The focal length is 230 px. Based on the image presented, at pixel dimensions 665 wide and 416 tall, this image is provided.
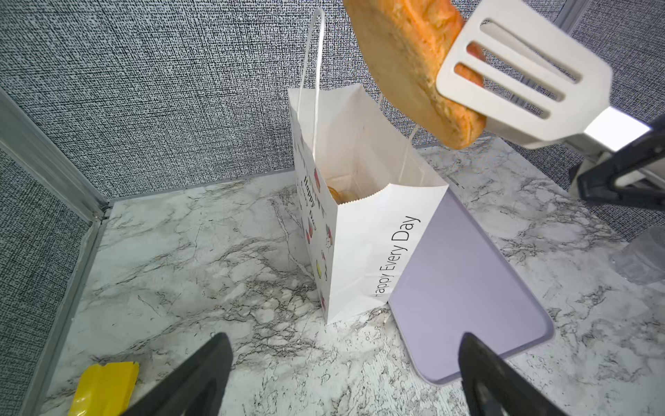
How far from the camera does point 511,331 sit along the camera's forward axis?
1.296ft

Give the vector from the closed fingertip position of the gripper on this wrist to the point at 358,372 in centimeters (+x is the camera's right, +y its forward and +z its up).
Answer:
(2.5, 25.6, -17.2)

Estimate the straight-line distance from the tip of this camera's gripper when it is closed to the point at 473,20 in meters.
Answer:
0.17

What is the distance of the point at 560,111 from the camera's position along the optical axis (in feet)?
0.42

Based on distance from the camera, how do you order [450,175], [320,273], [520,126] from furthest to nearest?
[450,175], [320,273], [520,126]

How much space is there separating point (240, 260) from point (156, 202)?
0.26 m

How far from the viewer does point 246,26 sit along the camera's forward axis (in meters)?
0.42

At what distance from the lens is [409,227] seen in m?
0.25

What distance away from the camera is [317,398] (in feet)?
1.08

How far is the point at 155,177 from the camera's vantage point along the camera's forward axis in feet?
1.81

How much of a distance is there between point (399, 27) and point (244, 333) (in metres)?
0.42

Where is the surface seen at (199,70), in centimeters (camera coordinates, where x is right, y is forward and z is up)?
(-27.6, 44.5, 25.7)

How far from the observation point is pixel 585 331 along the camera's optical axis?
40.6 cm

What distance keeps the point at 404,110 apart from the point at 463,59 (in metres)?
0.07

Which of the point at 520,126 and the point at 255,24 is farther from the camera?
the point at 255,24

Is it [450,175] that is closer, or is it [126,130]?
[126,130]

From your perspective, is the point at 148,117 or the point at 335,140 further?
the point at 148,117

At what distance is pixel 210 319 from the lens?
382mm

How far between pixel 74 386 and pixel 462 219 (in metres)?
0.72

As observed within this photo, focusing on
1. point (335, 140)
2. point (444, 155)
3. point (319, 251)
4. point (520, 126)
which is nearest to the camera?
point (520, 126)

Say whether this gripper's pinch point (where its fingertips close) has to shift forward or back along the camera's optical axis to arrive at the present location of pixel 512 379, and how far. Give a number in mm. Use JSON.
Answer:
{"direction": "back", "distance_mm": 30}

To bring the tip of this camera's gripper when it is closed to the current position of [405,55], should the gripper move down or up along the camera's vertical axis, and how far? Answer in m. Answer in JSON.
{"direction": "up", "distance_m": 0.146}

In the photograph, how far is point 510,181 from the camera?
645 millimetres

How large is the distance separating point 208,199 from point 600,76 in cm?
61.5

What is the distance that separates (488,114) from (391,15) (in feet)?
0.27

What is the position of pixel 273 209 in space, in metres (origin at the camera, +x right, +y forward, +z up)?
(-0.160, 0.533, 0.009)

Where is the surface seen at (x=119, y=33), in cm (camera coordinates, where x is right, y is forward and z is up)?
(-36.1, 37.5, 27.1)
